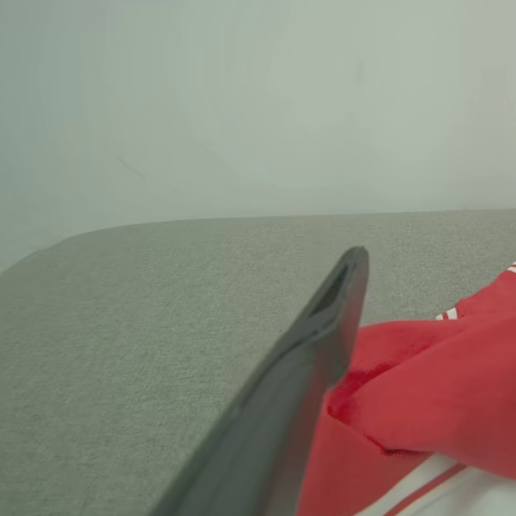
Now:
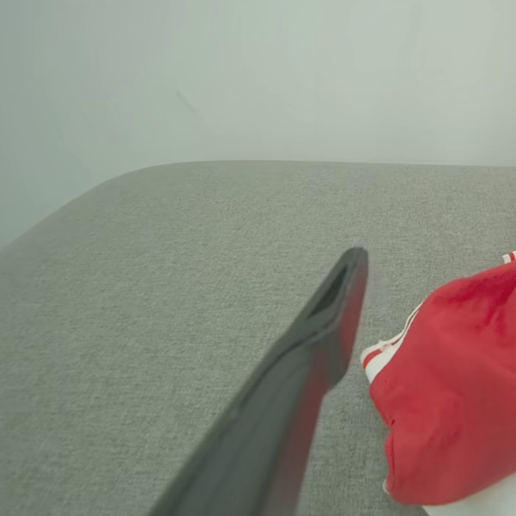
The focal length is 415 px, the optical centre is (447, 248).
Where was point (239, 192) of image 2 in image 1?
[173, 261]
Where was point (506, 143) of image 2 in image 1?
[459, 184]
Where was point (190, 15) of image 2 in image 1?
[124, 75]
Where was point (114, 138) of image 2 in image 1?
[49, 202]
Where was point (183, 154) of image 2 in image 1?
[124, 214]
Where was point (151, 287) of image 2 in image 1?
[66, 381]
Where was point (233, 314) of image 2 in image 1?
[152, 409]
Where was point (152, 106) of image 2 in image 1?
[88, 166]
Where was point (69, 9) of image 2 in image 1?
out of view
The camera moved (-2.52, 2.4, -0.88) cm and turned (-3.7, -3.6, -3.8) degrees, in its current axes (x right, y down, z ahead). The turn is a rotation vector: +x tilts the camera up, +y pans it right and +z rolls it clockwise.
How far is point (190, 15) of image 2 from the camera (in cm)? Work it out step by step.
Same point in image 1: (124, 75)
Lens distortion: too large to triangulate
Depth ≈ 52.0 cm
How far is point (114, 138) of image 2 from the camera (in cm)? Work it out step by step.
Same point in image 1: (49, 202)
Lens distortion: too large to triangulate
Depth ≈ 59.8 cm
